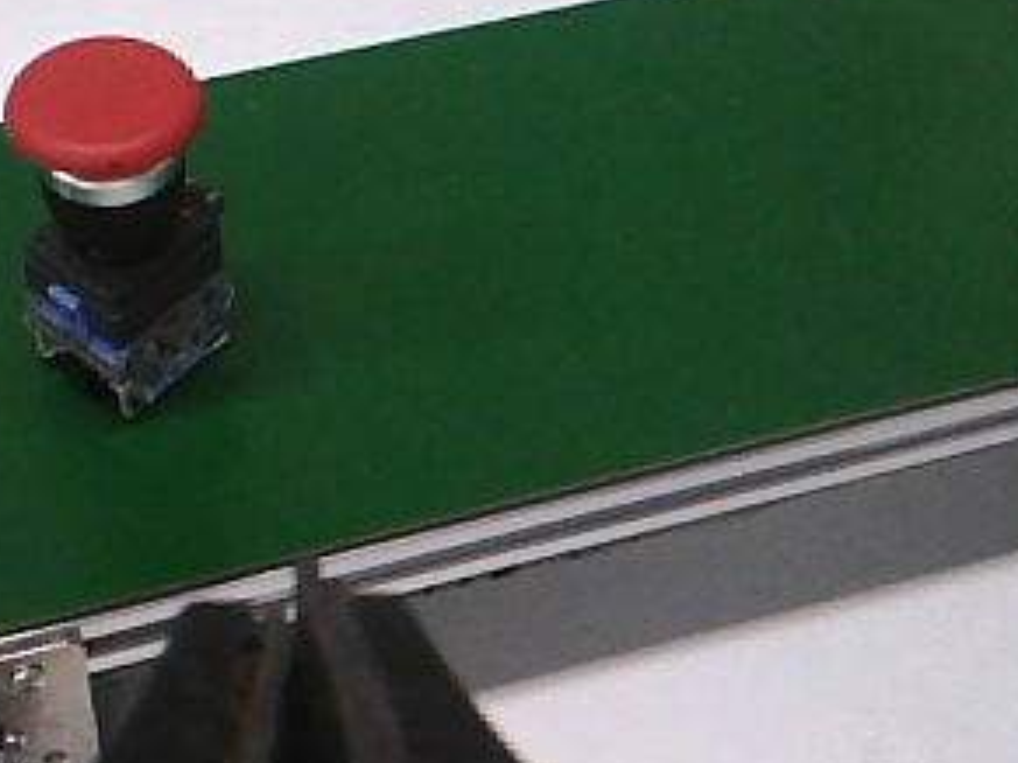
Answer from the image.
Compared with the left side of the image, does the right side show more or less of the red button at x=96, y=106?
less

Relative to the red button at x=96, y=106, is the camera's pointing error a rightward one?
yes

